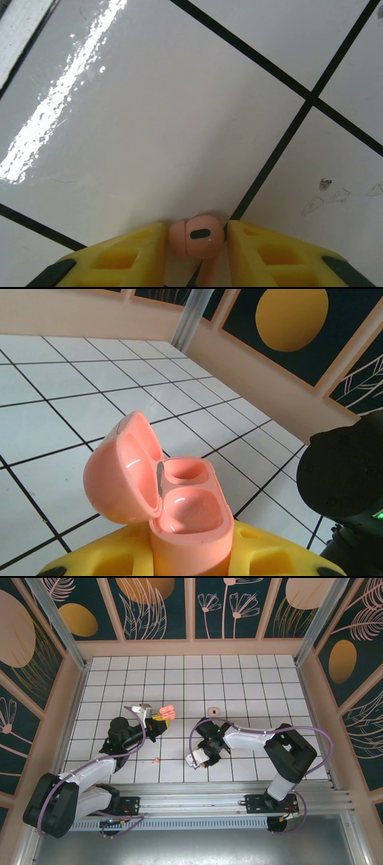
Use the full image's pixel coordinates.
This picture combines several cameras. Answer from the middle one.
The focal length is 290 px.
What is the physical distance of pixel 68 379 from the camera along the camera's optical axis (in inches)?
18.73

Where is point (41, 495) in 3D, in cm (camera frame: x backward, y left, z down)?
(-28.7, 15.5, 6.5)

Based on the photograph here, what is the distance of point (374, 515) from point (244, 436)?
436 mm

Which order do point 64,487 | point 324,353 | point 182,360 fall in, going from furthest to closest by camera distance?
point 182,360 > point 324,353 > point 64,487

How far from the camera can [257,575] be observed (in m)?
0.069

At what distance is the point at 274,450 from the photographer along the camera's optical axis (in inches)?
23.60

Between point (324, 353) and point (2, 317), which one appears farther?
point (324, 353)

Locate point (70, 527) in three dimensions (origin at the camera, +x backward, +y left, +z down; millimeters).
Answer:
(-274, 119, 93)

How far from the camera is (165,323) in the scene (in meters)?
0.815

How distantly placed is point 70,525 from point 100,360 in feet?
1.291

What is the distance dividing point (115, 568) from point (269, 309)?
0.794 m

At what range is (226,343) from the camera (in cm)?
83.0

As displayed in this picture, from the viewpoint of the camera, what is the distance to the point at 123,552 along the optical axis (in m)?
0.069

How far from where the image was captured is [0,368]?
0.418 metres

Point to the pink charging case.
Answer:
(190, 529)

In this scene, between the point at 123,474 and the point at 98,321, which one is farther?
the point at 98,321

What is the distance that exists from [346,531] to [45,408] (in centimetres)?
38.5

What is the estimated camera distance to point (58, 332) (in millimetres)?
578
